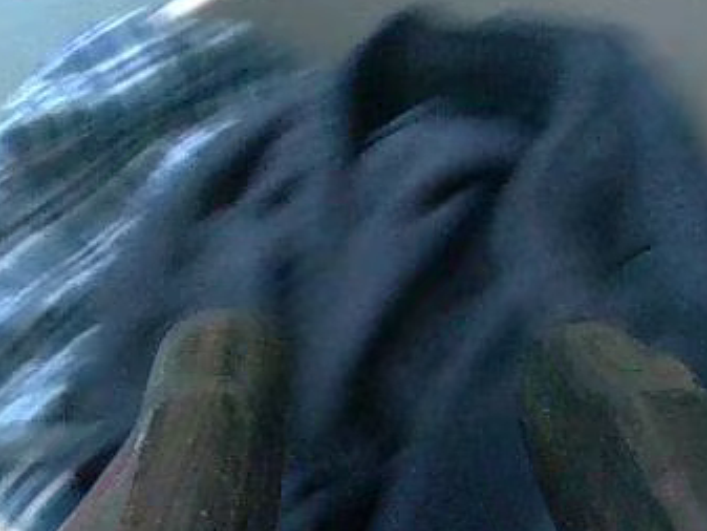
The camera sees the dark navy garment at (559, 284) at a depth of 22.5 cm.
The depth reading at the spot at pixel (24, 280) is 27.5 cm.
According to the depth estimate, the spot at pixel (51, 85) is 31.8 cm from the camera.
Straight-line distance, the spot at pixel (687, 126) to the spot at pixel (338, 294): 13.5 cm.
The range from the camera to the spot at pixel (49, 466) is 22.5 cm.
